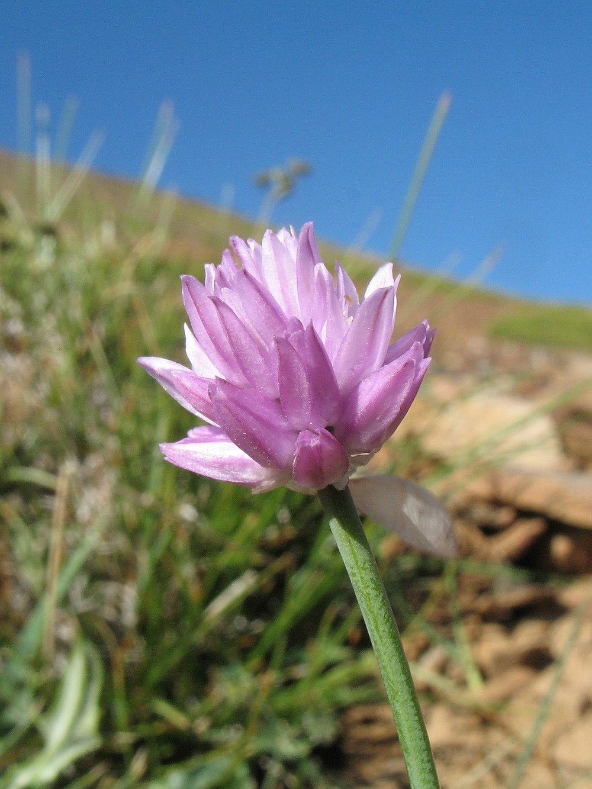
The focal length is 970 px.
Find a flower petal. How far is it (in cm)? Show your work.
Position in the image: (220, 460)
Endpoints: (160, 444), (285, 482)
Size in pixels = √((285 - 160)² + (482 - 444)²) = 131 px
Actual size ≈ 1.3 cm
Depth = focal length × actual size / size in pixels = 970 × 1.3 / 131 = 9.6 cm
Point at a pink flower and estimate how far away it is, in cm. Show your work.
Position in the image: (290, 367)
Endpoints: (198, 472), (387, 263)
Size in pixels = √((387 - 198)² + (472 - 263)²) = 282 px
Actual size ≈ 2.8 cm
Depth = focal length × actual size / size in pixels = 970 × 2.8 / 282 = 9.6 cm
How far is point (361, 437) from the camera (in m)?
0.098
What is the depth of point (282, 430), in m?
0.096
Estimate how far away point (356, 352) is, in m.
0.100
